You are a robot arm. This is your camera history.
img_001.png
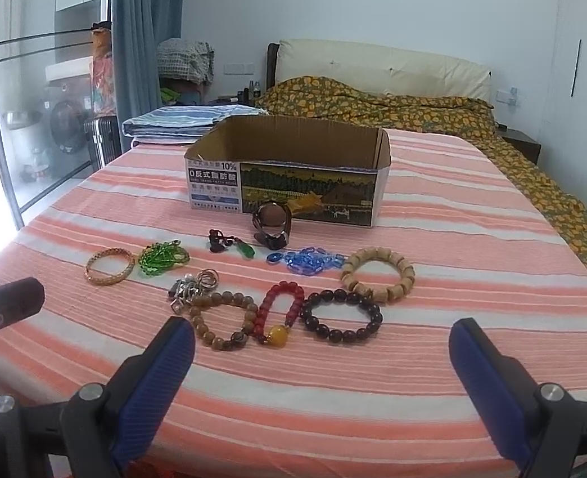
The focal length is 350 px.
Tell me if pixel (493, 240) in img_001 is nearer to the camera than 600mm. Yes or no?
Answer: yes
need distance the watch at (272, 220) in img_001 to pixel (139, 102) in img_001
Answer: Roughly 1794mm.
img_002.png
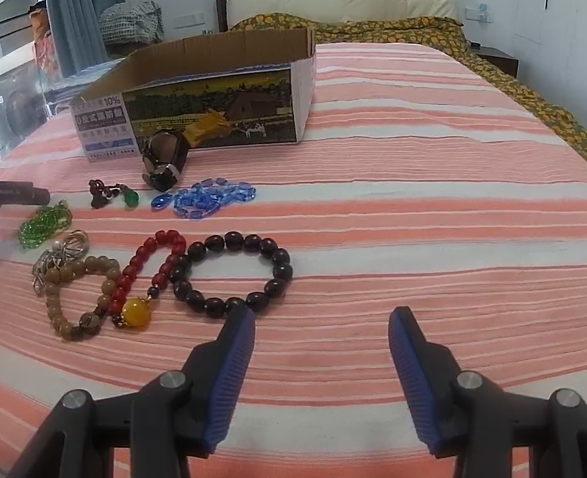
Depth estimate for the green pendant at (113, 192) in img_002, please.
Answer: 306mm, roughly.
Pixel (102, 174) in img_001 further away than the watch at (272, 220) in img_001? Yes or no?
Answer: yes
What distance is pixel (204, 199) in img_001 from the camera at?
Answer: 498mm.
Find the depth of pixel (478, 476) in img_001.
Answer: Estimated at 188mm.
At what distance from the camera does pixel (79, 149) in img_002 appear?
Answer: Roughly 409mm from the viewpoint.
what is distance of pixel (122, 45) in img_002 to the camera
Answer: Estimated at 1963mm.
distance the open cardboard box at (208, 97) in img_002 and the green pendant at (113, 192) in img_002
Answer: approx 133mm
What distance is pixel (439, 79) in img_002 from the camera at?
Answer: 499mm or so.
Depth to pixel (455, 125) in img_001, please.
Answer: It's roughly 2042mm from the lens.
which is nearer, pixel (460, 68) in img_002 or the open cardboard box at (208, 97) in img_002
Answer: It's the open cardboard box at (208, 97) in img_002.
